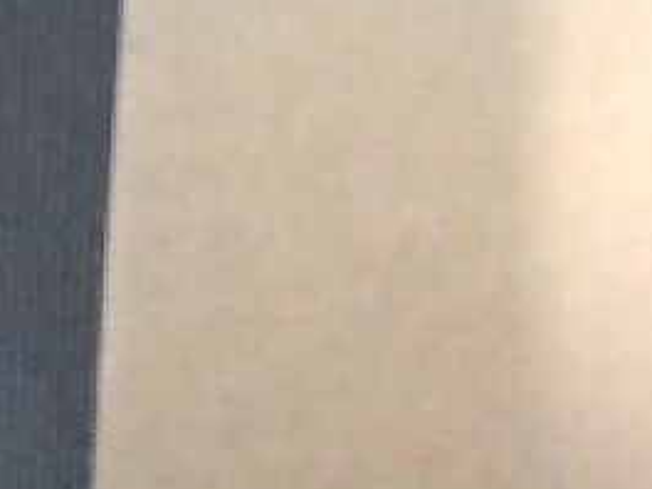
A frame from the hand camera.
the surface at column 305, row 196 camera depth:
10.6 cm
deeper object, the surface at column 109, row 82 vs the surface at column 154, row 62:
The surface at column 109, row 82
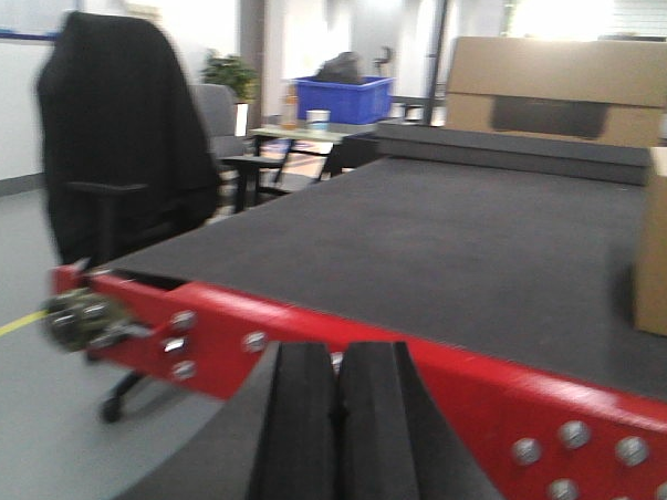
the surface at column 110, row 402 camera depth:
156.7 cm
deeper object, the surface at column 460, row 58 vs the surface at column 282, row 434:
The surface at column 460, row 58
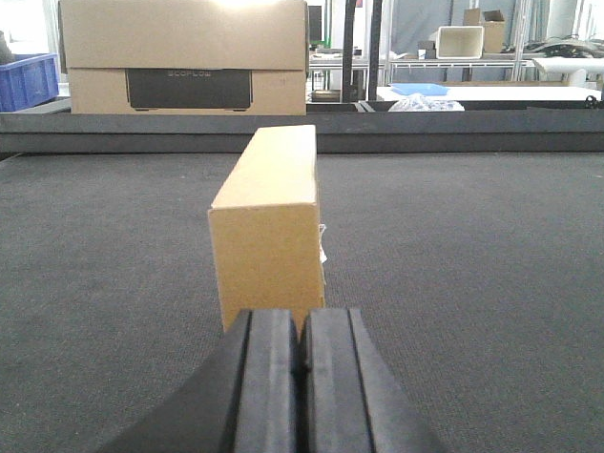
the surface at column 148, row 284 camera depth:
45.9 cm
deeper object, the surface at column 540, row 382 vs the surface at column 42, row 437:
The surface at column 540, row 382
